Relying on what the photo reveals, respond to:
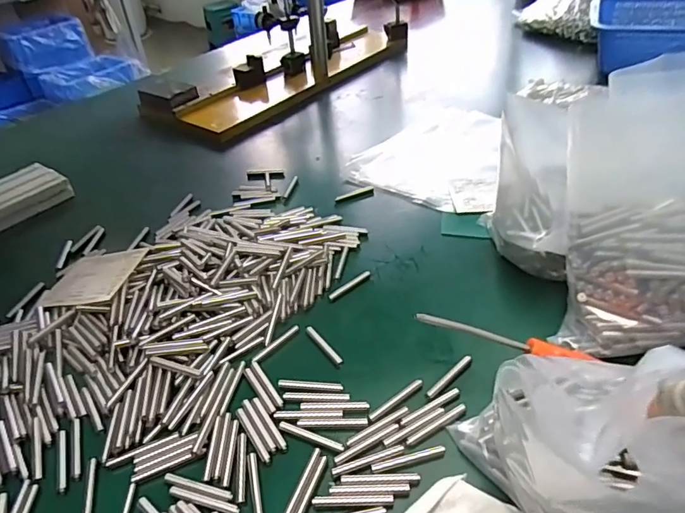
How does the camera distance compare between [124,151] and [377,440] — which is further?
[124,151]

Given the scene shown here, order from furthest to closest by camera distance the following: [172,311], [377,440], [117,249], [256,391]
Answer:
1. [117,249]
2. [172,311]
3. [256,391]
4. [377,440]

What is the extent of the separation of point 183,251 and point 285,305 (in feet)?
0.513

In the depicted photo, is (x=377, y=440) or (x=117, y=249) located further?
(x=117, y=249)

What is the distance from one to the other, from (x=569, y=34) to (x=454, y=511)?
1.199 m

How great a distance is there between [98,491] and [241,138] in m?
0.670

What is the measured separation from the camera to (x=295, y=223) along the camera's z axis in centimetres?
65.4

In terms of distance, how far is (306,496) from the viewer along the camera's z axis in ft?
1.229

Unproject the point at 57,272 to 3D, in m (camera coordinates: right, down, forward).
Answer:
(-0.355, 0.020, 0.631)

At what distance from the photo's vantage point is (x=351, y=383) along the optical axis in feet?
1.488

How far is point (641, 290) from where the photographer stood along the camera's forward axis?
16.51 inches

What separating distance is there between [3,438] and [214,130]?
627 millimetres

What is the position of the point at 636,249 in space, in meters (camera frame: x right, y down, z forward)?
(0.246, -0.006, 0.424)

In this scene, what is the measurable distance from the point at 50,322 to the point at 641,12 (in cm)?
130.1

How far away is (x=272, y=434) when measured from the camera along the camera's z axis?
1.371ft

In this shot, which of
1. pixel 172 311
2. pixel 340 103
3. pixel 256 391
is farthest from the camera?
pixel 340 103

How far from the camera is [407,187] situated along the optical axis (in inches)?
28.45

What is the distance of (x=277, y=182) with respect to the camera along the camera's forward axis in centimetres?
77.5

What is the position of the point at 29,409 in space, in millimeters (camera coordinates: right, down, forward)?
(-284, 139, 460)

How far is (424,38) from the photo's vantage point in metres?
1.814

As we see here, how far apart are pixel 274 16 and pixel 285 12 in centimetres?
2.5

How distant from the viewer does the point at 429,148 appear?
0.793m

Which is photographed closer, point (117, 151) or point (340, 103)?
point (117, 151)
